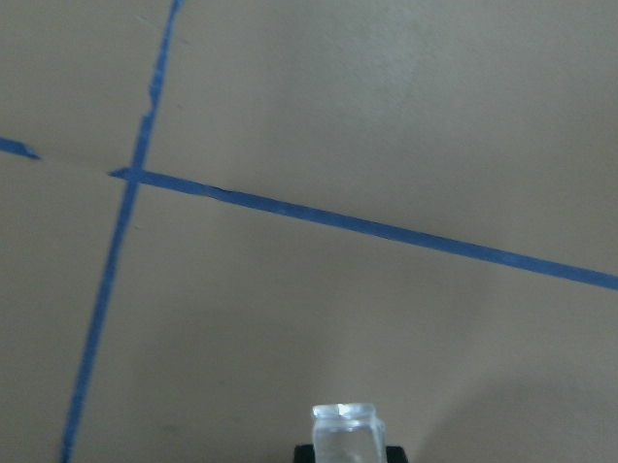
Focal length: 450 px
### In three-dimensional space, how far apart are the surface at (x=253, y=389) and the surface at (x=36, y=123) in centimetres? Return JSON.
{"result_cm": 25.8}

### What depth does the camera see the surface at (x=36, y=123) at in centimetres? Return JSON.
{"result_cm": 34.1}

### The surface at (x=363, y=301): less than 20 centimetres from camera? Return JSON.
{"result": false}

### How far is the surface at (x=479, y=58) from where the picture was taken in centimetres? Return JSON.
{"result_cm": 33.7}

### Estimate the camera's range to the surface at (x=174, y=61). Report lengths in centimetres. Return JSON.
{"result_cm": 34.2}

